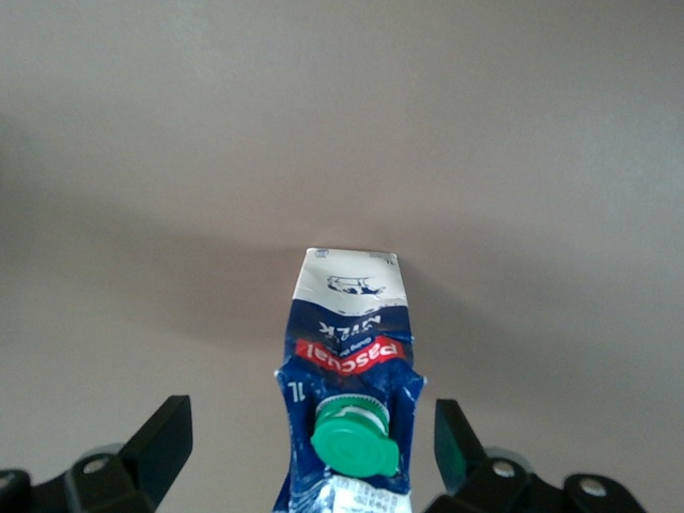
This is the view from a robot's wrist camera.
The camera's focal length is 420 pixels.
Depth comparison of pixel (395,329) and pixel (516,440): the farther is pixel (516,440).
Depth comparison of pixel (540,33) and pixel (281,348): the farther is pixel (281,348).
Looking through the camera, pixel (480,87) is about 0.305 m away.
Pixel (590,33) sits 0.293 m from the camera.
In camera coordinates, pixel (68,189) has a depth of 0.337 m.
